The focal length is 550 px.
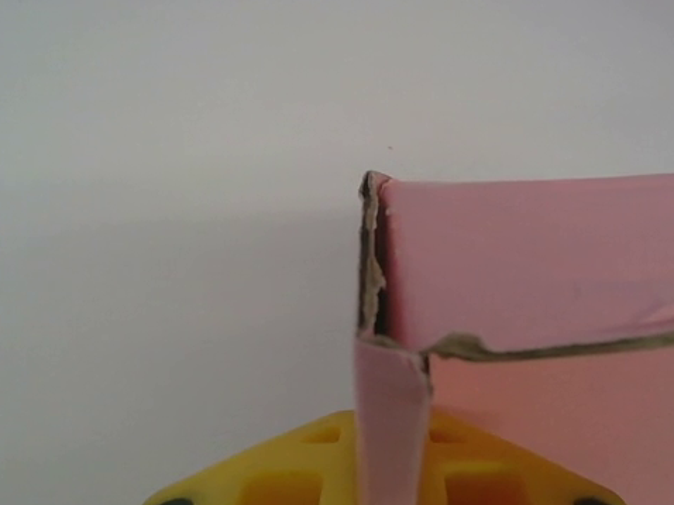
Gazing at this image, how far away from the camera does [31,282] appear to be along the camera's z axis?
0.260 metres

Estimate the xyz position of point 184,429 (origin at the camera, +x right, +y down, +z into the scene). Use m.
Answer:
(-0.061, 0.071, 0.226)

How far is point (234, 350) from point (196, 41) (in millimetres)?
246

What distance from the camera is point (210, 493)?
6.7 centimetres

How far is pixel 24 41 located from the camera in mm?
371

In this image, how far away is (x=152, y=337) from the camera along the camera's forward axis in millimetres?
249

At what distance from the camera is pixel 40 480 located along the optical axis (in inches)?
8.26

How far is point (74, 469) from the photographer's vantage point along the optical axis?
213 mm

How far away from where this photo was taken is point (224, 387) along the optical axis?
239mm

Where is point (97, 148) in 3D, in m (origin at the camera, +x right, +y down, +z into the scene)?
(-0.135, -0.059, 0.317)

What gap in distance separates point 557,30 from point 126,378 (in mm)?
430

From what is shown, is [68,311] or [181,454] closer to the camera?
[181,454]

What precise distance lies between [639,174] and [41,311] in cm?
35.6

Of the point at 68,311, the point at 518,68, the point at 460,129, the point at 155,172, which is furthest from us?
the point at 518,68

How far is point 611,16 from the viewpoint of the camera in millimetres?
484

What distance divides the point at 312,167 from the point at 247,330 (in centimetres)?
11.3

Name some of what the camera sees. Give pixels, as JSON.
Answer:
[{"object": "raised pink wall", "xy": [591, 257]}]

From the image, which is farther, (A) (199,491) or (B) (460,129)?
(B) (460,129)
